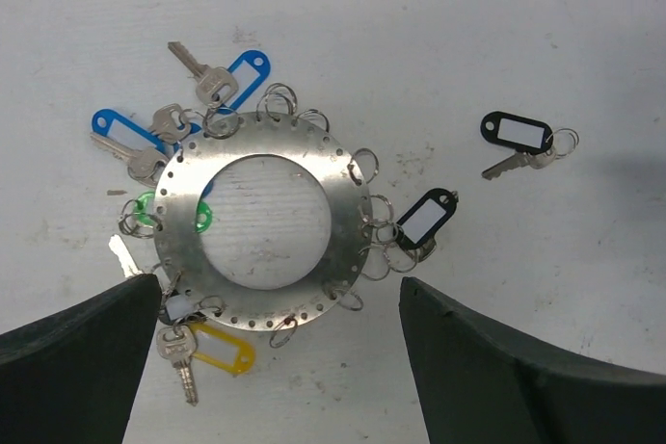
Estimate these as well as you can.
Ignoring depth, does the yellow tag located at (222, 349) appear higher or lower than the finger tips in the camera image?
Lower.
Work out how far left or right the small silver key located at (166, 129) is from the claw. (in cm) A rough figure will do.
8 cm left.
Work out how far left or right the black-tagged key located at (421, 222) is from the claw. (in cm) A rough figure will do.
9 cm right.
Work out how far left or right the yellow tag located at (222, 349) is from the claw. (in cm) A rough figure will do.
4 cm left.
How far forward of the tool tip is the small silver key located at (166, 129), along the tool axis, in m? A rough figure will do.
0.14 m.
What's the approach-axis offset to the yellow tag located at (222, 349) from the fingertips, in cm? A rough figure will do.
3 cm.
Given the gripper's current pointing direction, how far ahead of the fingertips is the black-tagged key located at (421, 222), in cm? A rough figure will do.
10 cm.
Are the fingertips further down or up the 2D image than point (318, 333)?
Up.
